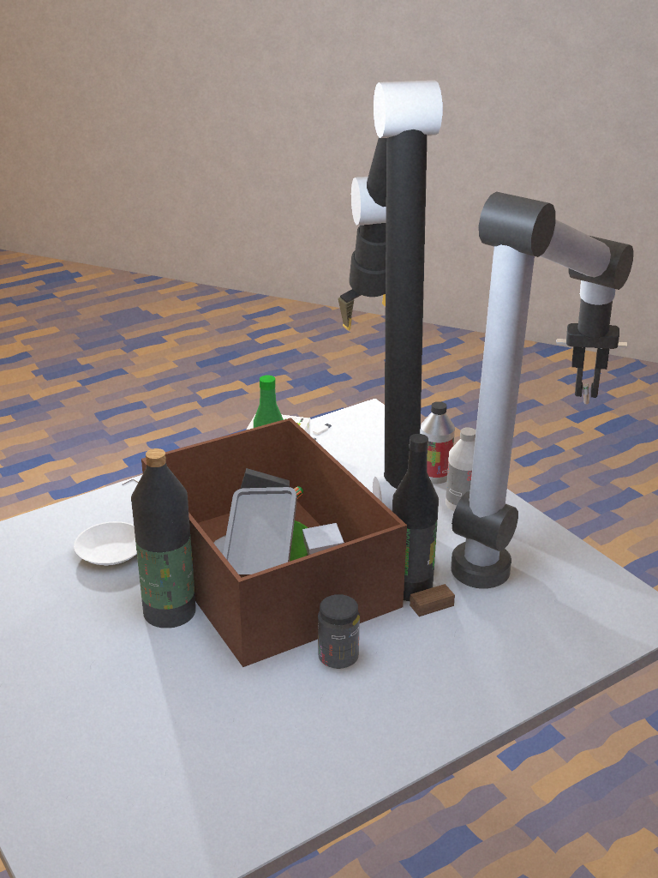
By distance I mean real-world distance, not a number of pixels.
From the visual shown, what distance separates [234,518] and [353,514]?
209 millimetres

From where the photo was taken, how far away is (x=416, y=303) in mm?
1777

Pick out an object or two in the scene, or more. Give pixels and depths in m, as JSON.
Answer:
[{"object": "bottle", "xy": [163, 544], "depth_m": 1.710}, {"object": "bowl", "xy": [106, 543], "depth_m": 1.991}]

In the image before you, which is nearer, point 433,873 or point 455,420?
point 433,873

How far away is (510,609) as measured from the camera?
72.53 inches

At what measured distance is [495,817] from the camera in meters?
2.519

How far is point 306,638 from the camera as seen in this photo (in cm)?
176.0

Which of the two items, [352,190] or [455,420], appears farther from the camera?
[455,420]

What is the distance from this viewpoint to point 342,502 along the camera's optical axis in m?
1.934

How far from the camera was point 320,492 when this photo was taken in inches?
78.89

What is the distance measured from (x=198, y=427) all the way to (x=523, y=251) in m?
2.583

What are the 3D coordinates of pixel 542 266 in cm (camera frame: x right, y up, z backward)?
(88.6, 71.6, -451.4)

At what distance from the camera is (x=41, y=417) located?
410.9 cm

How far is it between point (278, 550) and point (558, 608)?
0.485m

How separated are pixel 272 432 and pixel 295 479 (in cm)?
11.2

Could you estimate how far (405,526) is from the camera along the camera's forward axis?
5.765 ft

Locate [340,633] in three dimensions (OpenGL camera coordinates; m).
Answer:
(0.018, -0.298, -1.671)

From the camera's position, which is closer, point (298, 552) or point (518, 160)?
point (298, 552)
